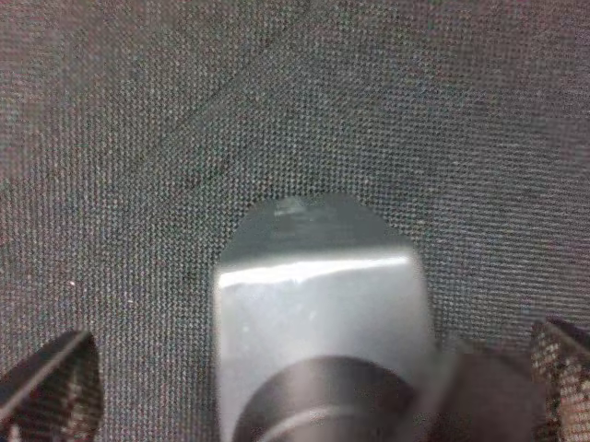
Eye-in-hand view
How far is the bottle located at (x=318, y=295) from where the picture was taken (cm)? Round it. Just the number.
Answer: 9
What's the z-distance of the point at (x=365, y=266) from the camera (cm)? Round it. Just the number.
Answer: 9
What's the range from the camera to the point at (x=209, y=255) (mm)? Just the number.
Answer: 188
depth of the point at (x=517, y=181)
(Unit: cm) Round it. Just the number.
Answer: 19
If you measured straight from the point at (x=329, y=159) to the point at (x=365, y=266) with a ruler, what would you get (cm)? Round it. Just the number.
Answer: 10
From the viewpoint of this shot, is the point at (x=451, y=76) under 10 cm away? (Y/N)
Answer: N
